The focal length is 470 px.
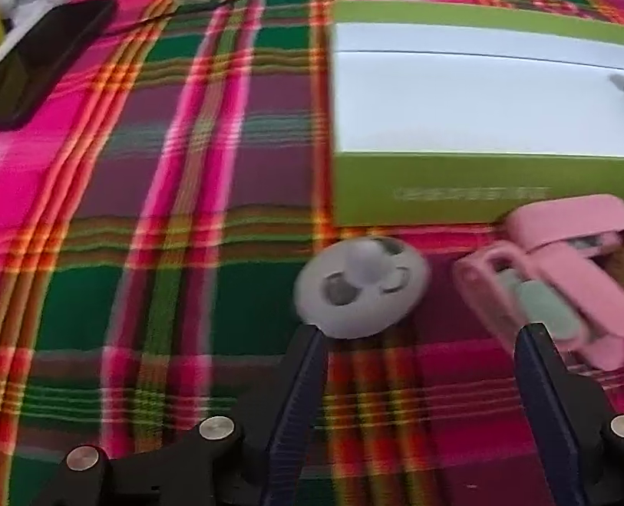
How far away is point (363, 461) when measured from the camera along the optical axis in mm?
126

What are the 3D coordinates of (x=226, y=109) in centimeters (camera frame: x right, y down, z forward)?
(-4.7, -7.3, 23.7)

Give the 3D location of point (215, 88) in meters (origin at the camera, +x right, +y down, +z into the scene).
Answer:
(-0.057, -0.089, 0.250)

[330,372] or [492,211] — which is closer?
[330,372]

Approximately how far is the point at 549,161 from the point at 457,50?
145 mm

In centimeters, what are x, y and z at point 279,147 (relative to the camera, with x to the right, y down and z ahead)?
(-1.6, -4.8, 21.3)

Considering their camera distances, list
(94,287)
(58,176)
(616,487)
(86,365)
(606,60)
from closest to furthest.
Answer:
(616,487) < (86,365) < (94,287) < (58,176) < (606,60)

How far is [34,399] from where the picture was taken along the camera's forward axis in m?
0.142

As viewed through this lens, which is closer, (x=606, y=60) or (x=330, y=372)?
(x=330, y=372)

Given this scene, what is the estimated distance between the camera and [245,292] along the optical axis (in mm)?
166

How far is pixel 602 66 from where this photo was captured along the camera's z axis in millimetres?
256

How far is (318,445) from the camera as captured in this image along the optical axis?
0.428 feet

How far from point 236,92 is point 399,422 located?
18.9 centimetres

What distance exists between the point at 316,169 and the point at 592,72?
202 millimetres

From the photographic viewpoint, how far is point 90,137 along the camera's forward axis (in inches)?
9.09

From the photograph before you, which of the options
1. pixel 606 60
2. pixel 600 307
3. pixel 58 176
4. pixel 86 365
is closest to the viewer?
pixel 600 307

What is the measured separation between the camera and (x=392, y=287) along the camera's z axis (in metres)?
0.139

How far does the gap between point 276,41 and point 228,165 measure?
0.398ft

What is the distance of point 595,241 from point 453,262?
0.054 metres

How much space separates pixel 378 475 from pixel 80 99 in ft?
0.840

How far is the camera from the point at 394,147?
20.7 centimetres

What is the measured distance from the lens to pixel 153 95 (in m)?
0.252

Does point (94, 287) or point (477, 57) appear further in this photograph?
point (477, 57)
